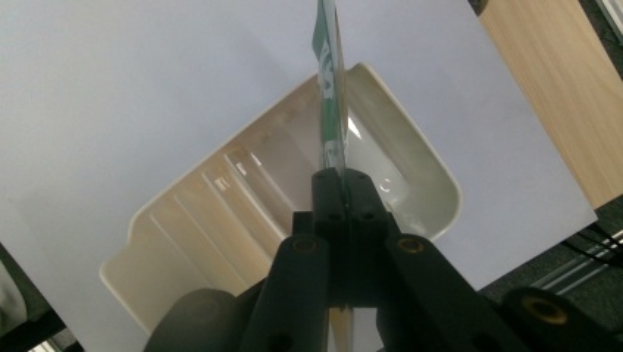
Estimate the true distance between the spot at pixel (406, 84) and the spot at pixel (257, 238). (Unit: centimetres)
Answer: About 19.7cm apart.
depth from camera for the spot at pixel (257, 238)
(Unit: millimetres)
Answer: Estimated at 301mm.
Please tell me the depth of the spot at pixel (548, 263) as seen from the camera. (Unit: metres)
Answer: Roughly 1.017m.
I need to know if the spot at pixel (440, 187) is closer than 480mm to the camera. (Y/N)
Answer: Y
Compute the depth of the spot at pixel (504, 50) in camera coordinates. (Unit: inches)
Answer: That's 11.8in.
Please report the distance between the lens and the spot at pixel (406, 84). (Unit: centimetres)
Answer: Depth: 28.8cm.
